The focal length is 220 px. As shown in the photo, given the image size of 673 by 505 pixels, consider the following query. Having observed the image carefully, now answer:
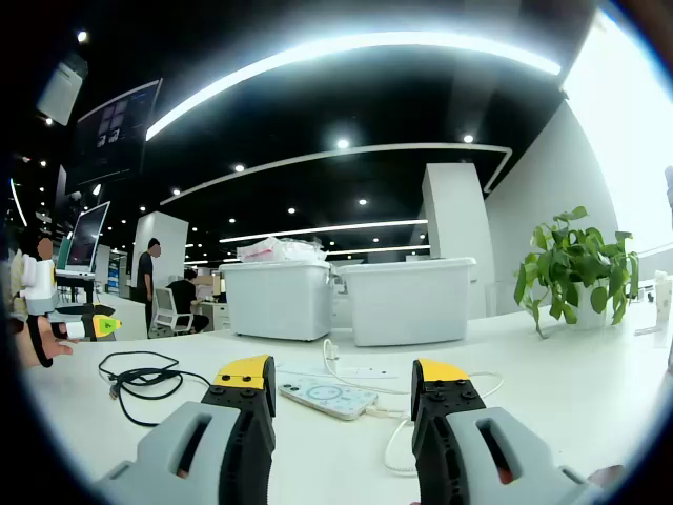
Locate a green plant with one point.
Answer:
(573, 274)

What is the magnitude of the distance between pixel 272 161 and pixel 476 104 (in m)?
2.930

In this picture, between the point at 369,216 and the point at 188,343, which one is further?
the point at 369,216

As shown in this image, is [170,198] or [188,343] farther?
[170,198]

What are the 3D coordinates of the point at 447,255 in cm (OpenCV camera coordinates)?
(121.1, 3.1, 253.6)

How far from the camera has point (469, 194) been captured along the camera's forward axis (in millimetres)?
2616

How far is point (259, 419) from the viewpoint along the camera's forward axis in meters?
0.064

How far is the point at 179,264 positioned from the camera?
4.111 meters

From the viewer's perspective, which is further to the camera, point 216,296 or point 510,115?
point 216,296

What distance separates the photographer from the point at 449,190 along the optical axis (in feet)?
8.806

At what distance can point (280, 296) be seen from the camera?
28.22 inches

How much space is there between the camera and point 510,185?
284.2cm

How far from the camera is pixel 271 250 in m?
0.752

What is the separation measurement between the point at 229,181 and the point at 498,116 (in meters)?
4.403

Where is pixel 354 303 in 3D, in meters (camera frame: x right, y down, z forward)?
(0.019, 0.147, 0.632)

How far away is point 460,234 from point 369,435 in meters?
2.768

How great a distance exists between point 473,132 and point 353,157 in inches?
71.95

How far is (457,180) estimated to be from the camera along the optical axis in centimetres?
268.7
